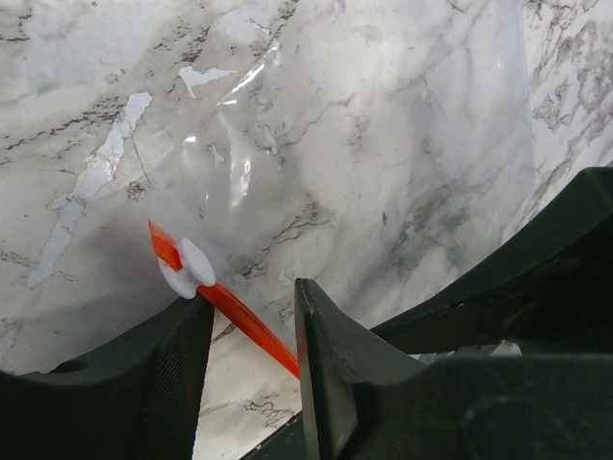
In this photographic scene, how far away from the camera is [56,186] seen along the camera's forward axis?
106mm

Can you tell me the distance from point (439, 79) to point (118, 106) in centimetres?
17.0

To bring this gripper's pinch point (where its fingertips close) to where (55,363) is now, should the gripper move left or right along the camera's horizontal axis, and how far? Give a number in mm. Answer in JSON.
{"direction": "left", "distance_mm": 58}

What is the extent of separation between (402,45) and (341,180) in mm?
68

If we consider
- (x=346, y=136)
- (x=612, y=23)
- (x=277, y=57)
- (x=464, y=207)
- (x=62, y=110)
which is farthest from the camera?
(x=612, y=23)

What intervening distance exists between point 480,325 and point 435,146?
10.3 centimetres

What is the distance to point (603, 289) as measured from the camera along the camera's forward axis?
0.521 ft

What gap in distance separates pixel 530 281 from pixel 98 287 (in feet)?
0.513

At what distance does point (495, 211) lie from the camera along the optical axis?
0.335 m

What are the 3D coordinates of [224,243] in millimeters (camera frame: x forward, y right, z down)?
(153, -31, 5)

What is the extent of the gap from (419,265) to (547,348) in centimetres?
9.3

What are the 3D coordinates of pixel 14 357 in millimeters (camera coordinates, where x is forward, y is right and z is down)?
(111, -83, 36)

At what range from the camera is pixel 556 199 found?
6.30 inches

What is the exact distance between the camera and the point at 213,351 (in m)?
0.165

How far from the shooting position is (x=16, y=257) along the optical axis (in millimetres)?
104

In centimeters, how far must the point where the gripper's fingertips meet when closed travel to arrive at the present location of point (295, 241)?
3.9

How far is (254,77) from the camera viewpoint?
0.462ft

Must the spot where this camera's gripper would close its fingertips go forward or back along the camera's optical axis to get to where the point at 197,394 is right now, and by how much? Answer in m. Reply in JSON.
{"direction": "back", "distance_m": 0.033}

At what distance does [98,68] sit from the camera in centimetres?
10.5

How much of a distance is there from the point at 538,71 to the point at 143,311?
1.038 ft

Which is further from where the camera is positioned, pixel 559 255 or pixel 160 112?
pixel 559 255

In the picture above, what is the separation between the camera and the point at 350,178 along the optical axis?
0.194 meters

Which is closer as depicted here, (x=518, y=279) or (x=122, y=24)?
(x=122, y=24)

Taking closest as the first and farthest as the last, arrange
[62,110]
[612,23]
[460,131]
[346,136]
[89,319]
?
[62,110]
[89,319]
[346,136]
[460,131]
[612,23]

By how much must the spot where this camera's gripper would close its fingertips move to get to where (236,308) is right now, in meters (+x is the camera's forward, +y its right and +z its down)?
(0.010, -0.008, 0.010)

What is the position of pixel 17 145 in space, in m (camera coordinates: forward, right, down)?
(0.097, -0.072, -0.021)
